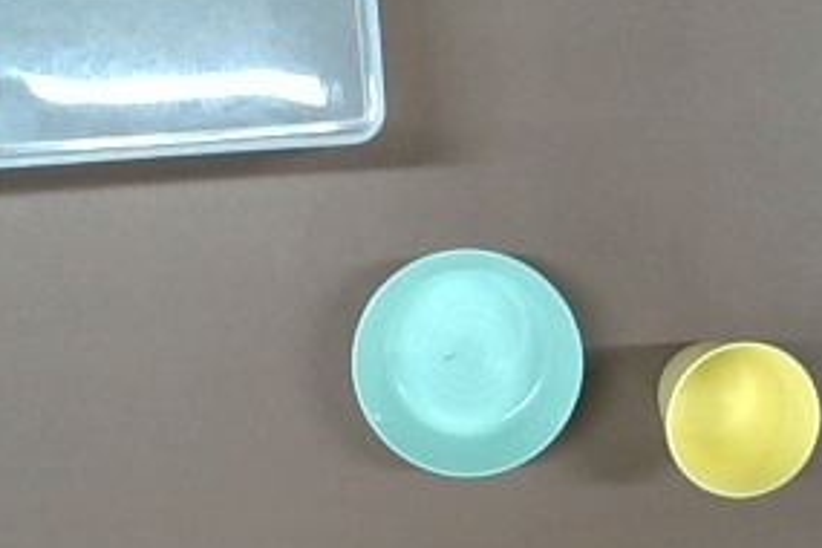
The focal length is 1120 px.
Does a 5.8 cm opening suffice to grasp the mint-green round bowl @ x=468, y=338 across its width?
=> No
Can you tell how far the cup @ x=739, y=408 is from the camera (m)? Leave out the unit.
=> 0.608
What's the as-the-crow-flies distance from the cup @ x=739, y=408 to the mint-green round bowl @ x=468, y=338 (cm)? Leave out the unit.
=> 15.3
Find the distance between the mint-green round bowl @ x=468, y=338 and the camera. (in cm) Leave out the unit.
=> 61.9
